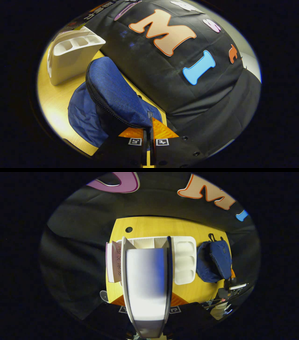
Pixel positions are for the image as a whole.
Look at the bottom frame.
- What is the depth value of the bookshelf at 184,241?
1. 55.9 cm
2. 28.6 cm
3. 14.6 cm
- 2. 28.6 cm
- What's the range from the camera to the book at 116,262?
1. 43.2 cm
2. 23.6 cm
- 2. 23.6 cm
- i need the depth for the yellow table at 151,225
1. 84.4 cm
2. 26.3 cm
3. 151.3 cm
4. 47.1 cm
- 4. 47.1 cm
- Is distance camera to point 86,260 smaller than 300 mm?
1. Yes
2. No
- 2. No
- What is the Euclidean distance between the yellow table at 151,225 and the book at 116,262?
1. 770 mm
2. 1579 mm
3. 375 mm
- 3. 375 mm
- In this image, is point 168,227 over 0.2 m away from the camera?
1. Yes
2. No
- 1. Yes
